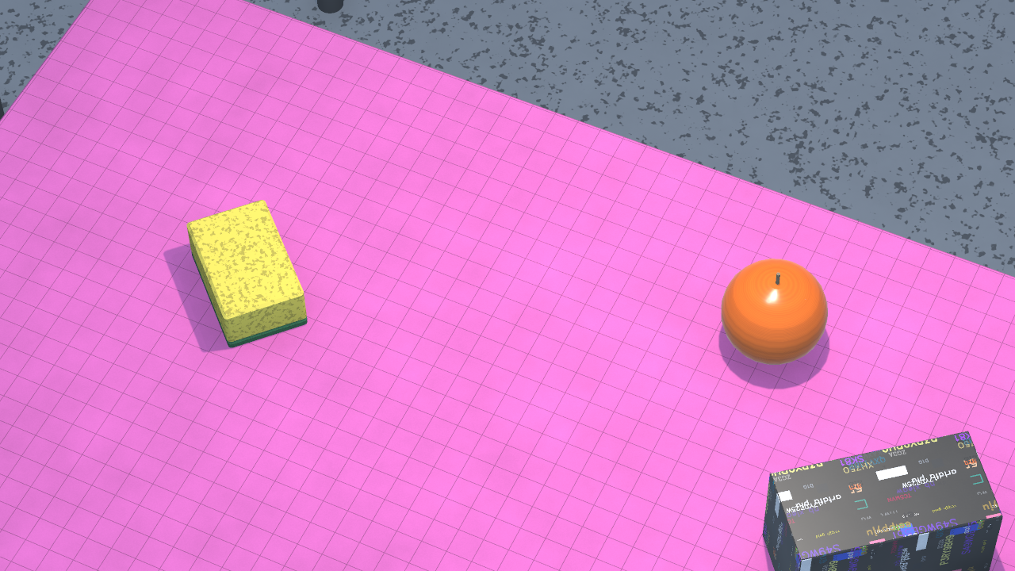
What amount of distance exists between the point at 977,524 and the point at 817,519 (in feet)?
0.319

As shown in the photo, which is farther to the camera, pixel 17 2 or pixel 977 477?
pixel 17 2

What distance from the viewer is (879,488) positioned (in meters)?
1.700

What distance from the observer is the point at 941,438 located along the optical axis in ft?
5.642

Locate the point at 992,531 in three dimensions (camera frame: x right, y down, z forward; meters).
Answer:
(0.297, 0.151, 1.699)

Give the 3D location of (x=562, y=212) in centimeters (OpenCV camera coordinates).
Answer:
(3.8, -5.0, 192.2)

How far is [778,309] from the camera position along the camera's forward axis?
1.797 metres

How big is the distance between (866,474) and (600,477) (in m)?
0.184

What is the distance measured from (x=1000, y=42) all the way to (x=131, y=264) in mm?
1307

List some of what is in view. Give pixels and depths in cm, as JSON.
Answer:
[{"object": "sponge", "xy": [247, 274], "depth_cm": 185.0}]

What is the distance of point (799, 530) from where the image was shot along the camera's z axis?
1.683 meters

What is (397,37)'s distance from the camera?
2.939 metres

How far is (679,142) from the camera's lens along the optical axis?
112.24 inches

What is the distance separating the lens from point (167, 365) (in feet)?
6.075

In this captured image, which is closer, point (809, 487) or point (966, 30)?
point (809, 487)

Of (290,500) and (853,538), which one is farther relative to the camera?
(290,500)

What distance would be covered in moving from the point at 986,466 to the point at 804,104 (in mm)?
1124

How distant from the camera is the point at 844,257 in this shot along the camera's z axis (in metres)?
1.896
